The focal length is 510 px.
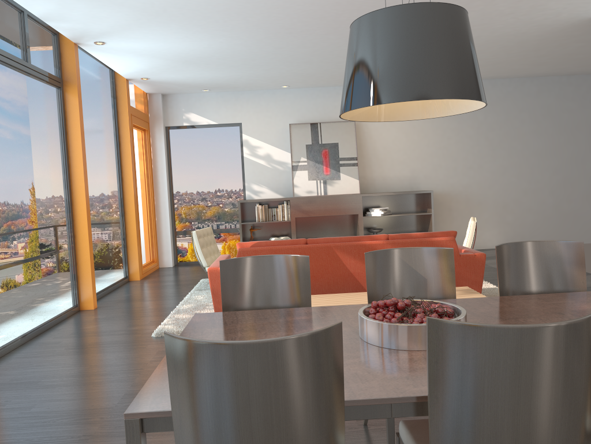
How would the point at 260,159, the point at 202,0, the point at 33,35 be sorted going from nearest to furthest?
the point at 202,0 → the point at 33,35 → the point at 260,159

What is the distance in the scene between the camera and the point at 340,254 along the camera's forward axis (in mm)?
4708

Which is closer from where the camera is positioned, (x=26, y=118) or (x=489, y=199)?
(x=26, y=118)

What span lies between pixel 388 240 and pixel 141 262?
4881 millimetres

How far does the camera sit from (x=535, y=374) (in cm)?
126

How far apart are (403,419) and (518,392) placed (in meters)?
1.75

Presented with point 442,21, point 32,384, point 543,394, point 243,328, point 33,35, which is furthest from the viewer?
point 33,35

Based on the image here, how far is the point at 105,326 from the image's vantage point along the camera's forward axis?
17.3 feet

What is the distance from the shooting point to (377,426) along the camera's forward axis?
110 inches

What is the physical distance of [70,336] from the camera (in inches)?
197

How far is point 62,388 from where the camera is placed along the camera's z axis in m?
3.62

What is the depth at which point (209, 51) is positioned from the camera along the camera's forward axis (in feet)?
21.8

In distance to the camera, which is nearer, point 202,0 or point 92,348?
point 92,348

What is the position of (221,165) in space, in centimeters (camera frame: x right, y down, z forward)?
(-138, -96, 952)

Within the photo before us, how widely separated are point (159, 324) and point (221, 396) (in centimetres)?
423

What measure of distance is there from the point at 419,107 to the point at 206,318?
142 centimetres

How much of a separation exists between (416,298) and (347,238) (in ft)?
6.57

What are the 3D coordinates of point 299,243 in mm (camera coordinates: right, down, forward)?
(35, 237, 4760)

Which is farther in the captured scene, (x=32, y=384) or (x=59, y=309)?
(x=59, y=309)

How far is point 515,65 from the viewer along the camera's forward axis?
842cm

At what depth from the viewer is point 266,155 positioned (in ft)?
31.0

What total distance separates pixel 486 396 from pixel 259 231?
817 centimetres

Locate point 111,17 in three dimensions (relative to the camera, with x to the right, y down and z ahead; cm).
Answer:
(-187, -203, 518)
